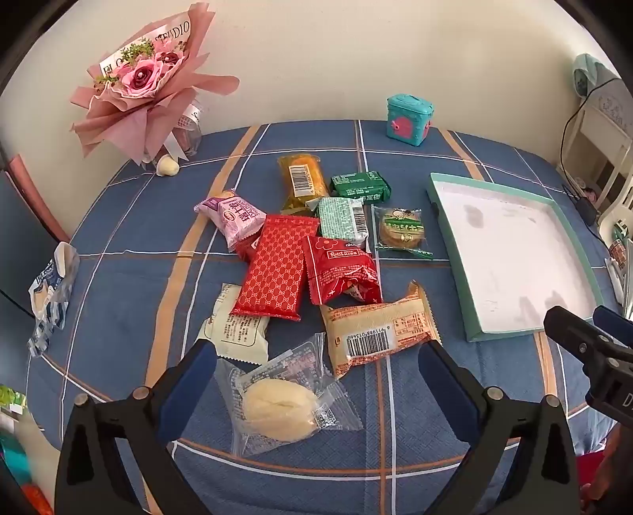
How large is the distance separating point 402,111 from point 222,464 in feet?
1.813

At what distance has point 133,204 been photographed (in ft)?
1.196

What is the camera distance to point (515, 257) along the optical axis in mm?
246

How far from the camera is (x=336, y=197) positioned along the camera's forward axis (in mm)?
273

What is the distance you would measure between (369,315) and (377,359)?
50 millimetres

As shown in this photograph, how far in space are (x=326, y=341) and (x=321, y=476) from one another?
12.3cm

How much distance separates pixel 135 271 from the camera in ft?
0.892

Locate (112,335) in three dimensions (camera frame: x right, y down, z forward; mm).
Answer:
(-257, 80, 221)

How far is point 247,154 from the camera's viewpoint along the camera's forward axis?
40.0cm

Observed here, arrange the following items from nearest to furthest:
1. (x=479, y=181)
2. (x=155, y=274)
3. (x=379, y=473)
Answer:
(x=379, y=473)
(x=155, y=274)
(x=479, y=181)

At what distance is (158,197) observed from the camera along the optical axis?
1.181 feet

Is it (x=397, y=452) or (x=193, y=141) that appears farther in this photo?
(x=193, y=141)

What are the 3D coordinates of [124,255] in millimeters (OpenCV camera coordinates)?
(-295, -26, 292)

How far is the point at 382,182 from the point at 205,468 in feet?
1.244

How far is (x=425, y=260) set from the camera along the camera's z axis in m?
0.255

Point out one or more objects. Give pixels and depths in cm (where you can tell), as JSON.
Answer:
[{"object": "beige barcode packet", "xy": [376, 329], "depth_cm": 18.0}, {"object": "cookie", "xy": [402, 234], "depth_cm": 25.0}, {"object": "crumpled wrapper", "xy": [52, 293]}, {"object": "red patterned packet", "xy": [276, 273], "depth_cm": 21.7}, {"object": "pink bouquet", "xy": [146, 79]}, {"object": "teal box", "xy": [409, 118], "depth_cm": 35.3}]

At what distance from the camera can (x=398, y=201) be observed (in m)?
0.306

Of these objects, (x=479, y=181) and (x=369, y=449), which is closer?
(x=369, y=449)
